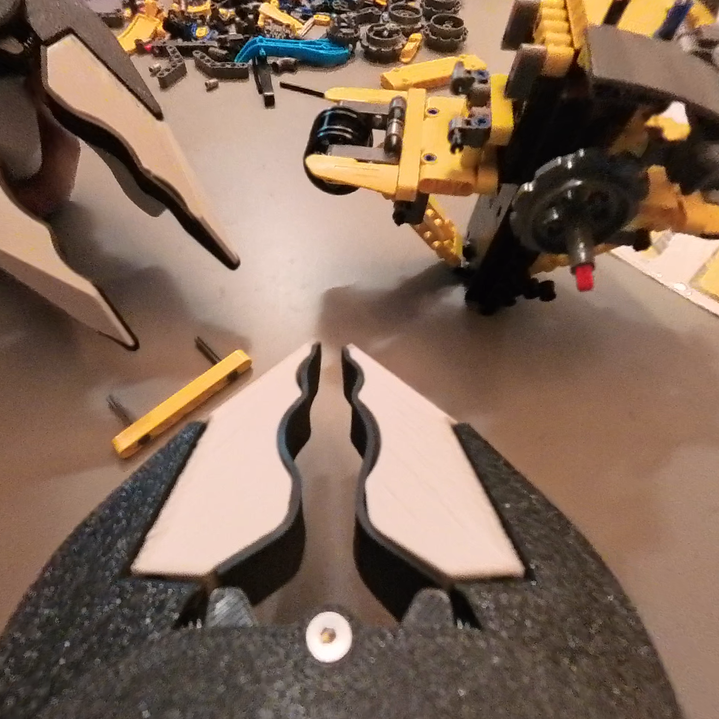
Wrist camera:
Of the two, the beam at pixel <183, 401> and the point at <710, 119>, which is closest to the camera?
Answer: the point at <710, 119>
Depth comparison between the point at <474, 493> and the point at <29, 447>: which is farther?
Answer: the point at <29, 447>
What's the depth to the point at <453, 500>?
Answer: 7.5 cm
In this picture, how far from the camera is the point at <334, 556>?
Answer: 15.2 cm
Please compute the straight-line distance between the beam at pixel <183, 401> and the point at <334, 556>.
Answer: 9.5 cm
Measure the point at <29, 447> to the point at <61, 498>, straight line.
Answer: 3.1 cm
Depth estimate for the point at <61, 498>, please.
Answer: 15.5 cm
